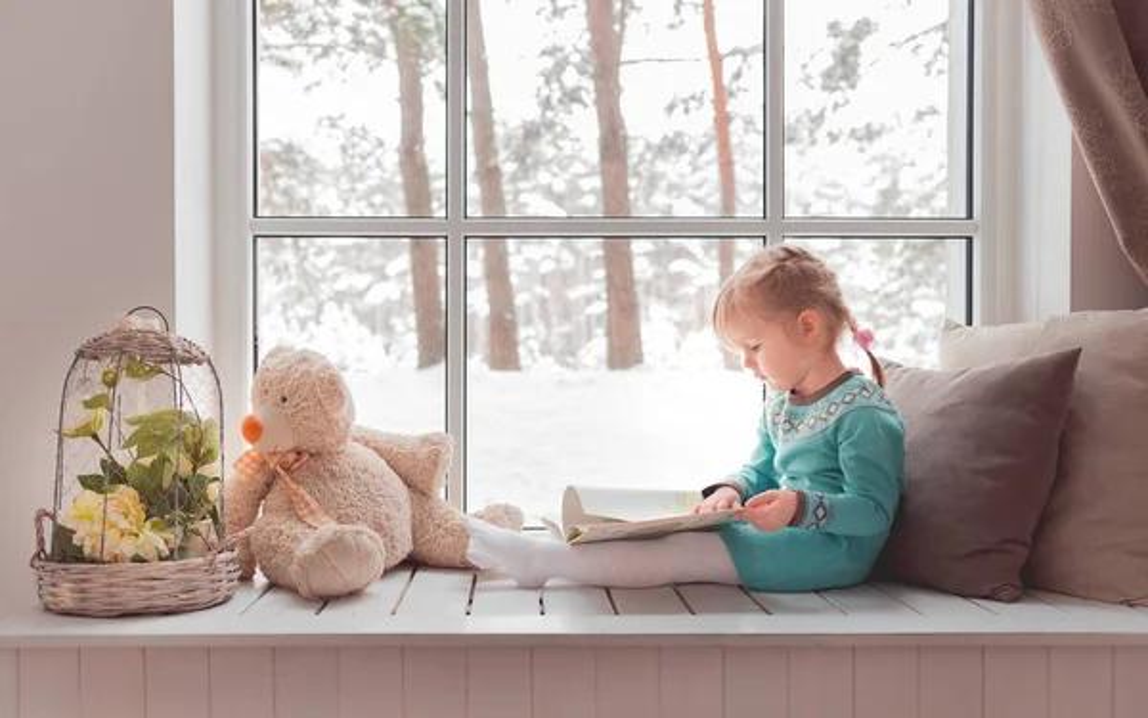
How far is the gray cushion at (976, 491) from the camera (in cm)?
162.9
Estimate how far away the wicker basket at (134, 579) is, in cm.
149.9
